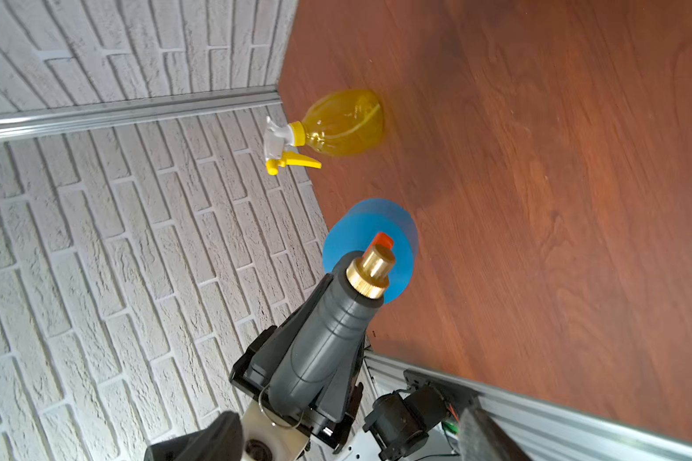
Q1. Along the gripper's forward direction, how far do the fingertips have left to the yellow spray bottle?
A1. 41.8 centimeters

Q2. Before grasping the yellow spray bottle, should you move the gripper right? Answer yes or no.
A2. no

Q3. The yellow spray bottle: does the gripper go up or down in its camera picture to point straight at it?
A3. up

